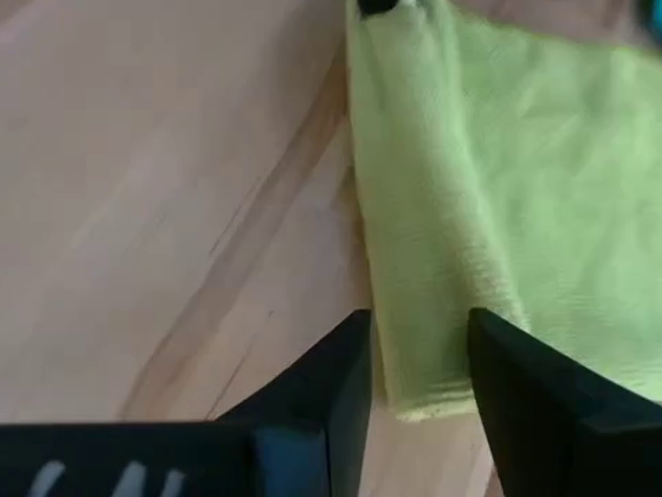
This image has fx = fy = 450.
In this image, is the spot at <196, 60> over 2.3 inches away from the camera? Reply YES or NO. YES
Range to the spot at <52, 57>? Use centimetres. about 13 centimetres
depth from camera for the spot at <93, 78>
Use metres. about 0.13 metres
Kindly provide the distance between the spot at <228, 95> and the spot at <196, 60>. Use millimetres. about 14 millimetres
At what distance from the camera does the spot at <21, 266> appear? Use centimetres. about 11 centimetres
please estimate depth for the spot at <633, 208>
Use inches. about 6 inches
